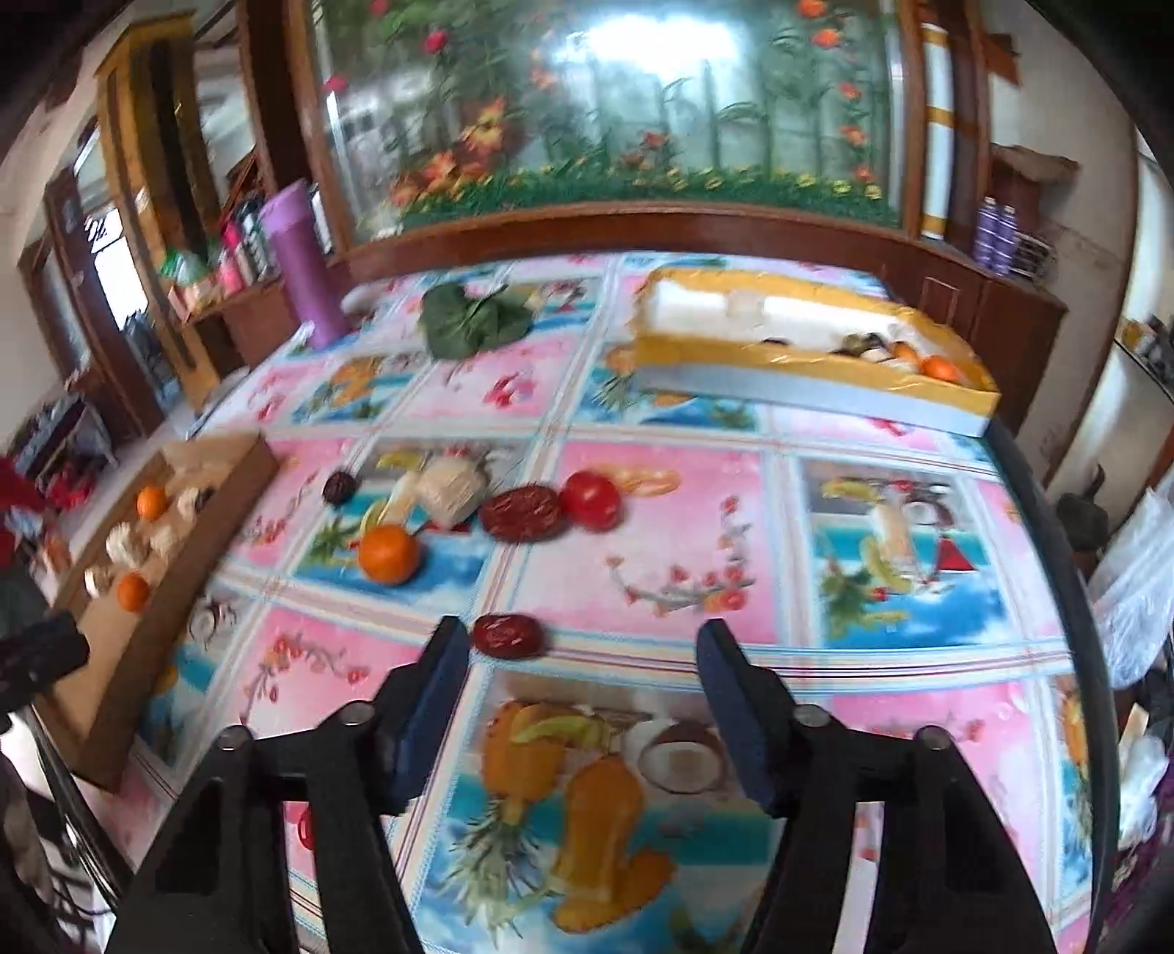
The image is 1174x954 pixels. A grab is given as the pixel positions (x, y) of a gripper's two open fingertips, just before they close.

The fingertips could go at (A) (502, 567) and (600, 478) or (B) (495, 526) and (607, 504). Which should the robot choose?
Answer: A

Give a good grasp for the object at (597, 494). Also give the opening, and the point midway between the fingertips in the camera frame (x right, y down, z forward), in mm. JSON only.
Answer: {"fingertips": [[558, 567], [559, 477]], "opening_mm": 62, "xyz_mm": [-11, 6, 233]}

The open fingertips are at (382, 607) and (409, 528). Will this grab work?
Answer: Yes

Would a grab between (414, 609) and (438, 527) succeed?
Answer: No

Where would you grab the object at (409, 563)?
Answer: [[354, 594], [436, 537]]

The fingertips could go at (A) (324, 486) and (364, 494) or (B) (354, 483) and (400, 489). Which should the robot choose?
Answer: A

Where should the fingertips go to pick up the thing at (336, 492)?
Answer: [[313, 493], [373, 489]]

